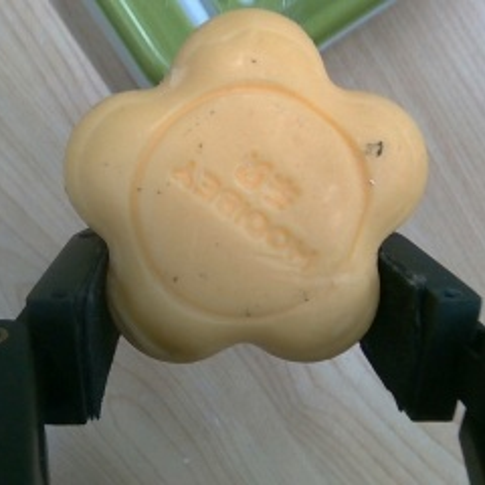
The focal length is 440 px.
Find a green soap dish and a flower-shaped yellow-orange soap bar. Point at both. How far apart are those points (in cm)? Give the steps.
Green soap dish: at (148, 25), depth ≈ 10.8 cm
Flower-shaped yellow-orange soap bar: at (247, 168), depth ≈ 6.6 cm
Difference in the image plane ≈ 4.7 cm
Depth difference = 10.8 - 6.6 = 4.2 cm
Total distance = sqrt(difference in the image plane^2 + depth difference^2) = sqrt(4.7^2 + 4.2^2) = 6.3 cm
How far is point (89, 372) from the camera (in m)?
0.069
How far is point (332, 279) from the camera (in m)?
0.071
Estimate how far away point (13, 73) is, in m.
0.148
